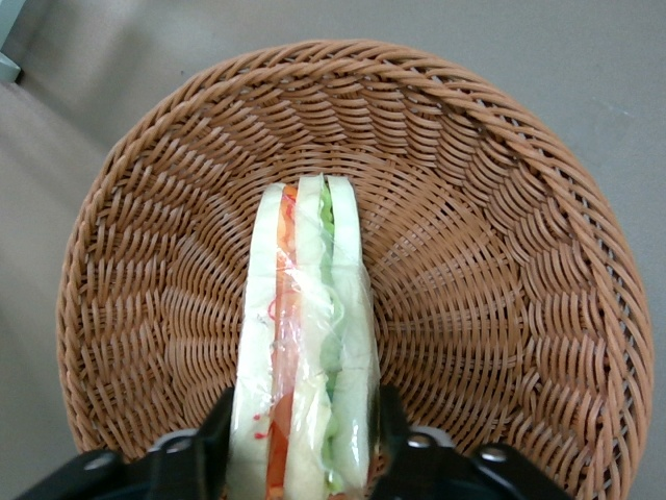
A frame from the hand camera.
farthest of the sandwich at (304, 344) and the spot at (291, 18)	The spot at (291, 18).
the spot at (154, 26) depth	27.5 cm.
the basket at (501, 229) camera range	21.1 cm.
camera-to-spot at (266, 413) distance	13.6 cm.
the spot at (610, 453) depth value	16.4 cm.
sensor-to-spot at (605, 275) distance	16.2 cm.
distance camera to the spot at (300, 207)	19.9 cm.
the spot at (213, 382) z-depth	25.2 cm.
